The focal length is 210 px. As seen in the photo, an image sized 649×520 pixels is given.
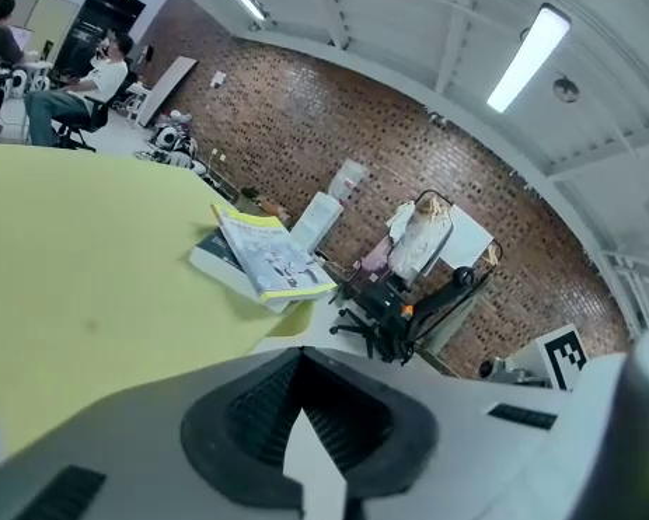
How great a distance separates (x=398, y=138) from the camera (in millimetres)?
2252

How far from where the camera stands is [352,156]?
2.418m

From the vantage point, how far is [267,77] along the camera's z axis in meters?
2.507

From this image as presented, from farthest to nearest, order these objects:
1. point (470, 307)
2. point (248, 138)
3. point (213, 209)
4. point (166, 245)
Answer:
point (248, 138), point (470, 307), point (213, 209), point (166, 245)

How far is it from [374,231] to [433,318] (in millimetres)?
1197

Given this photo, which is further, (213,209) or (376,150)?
(376,150)

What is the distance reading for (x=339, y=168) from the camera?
8.129 feet

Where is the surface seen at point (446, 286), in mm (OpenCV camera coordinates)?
(1022, 228, 1685)

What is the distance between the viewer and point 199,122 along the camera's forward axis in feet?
9.379

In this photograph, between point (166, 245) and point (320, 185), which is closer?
point (166, 245)

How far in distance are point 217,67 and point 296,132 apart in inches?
90.26

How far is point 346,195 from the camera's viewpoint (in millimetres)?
2342

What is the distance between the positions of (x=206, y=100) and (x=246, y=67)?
0.900 meters

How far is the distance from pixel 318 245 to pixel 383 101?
2.000 metres

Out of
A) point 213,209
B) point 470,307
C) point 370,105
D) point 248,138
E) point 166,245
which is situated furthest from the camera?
point 248,138

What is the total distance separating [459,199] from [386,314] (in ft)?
5.397

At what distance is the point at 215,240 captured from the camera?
0.338m

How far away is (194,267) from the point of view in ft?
0.995

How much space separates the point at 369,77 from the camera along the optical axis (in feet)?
7.220

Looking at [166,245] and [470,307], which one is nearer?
[166,245]

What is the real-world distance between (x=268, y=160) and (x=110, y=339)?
298.4cm

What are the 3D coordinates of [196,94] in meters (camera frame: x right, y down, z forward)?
(-2.262, -3.055, 2.804)

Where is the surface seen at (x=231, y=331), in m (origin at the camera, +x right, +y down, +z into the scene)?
(-0.123, 0.099, 0.263)
